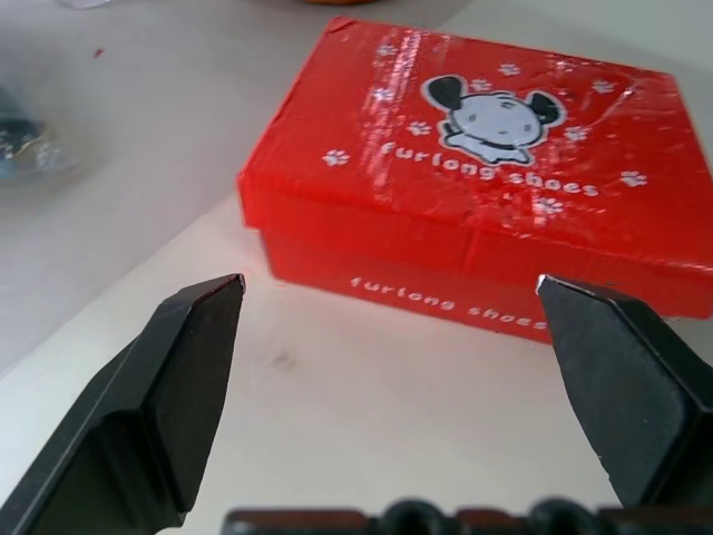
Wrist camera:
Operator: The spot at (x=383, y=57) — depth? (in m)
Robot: It's about 0.229 metres away.
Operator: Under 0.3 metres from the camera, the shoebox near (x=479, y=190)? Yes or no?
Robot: Yes
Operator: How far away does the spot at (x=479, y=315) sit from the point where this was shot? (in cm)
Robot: About 20.7 centimetres from the camera.
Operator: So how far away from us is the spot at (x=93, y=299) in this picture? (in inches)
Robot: 8.5 inches from the camera.
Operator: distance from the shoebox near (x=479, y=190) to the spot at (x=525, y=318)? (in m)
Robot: Estimated: 0.066 metres.
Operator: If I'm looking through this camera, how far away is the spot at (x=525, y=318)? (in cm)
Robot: It's roughly 20.0 centimetres from the lens.
